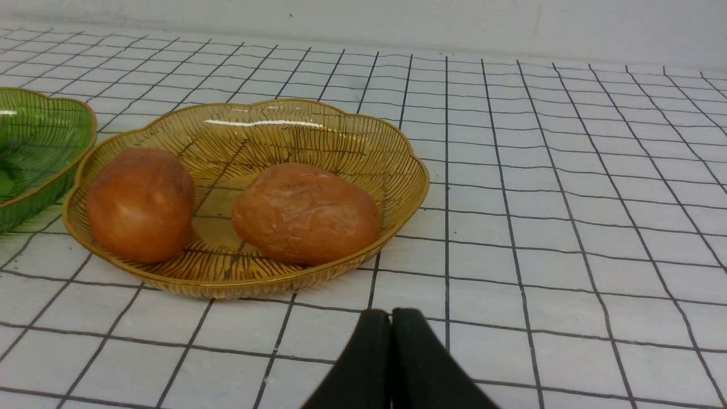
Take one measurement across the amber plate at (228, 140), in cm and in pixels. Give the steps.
Actual size ≈ 23.8 cm
Opposite edges: (63, 211), (428, 186)
Apparent size = √((428 − 63)² + (211 − 186)²) = 366 px
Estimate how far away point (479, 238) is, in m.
0.381
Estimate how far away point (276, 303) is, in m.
0.321
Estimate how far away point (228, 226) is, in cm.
38.1
